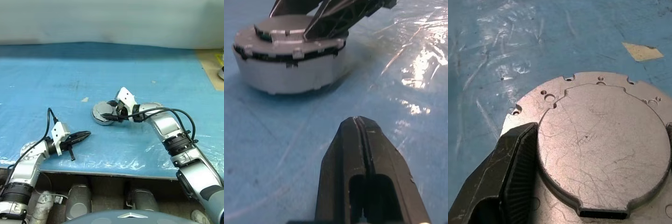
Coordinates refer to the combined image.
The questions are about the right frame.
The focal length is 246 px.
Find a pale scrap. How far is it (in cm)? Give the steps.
Pixel: (641, 51)
Edge pixels: (628, 51), (662, 57)
Apparent size = sqrt((662 - 628)^2 + (57 - 51)^2) = 35 px
Physical size: about 3.0 cm
Distance = focal length * physical size / apparent size = 246 * 3.0 / 35 = 21.1 cm
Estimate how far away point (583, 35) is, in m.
0.240
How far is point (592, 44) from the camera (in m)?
0.231
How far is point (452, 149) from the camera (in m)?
0.161
